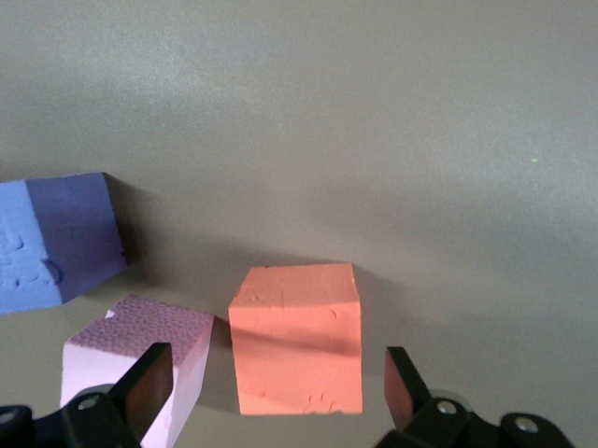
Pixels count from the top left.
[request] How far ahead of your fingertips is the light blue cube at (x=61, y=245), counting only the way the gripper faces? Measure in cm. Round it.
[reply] About 2 centimetres, forward only.
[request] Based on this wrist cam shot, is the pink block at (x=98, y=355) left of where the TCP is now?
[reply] Yep
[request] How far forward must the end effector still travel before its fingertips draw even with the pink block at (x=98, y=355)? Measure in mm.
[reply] Looks like 16 millimetres.
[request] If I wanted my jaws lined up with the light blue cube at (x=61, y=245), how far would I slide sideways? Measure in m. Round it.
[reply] From here, 0.11 metres left.
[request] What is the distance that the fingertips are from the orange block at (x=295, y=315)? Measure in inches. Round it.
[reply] I estimate 1 inch.
